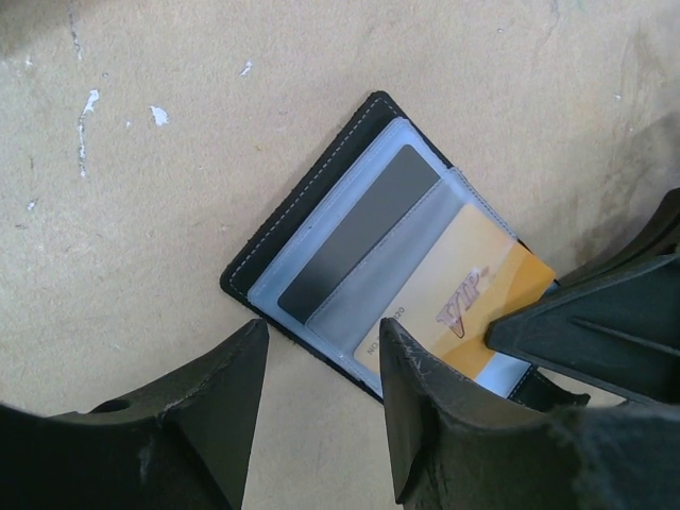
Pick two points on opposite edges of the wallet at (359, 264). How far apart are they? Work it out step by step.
Actual span ≈ 10.0 cm
Edges: (295, 340), (448, 161)
Apparent span = √((448 − 295)² + (340 − 161)²) = 235 px
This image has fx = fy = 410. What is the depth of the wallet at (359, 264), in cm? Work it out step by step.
Distance = focal length × actual span / apparent span = 410 × 10.0 / 235 = 17.4 cm
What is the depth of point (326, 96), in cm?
16.7
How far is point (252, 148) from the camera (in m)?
0.161
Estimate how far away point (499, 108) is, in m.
0.193
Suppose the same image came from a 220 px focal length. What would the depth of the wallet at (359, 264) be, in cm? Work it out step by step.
Distance = focal length × actual span / apparent span = 220 × 10.0 / 235 = 9.4 cm
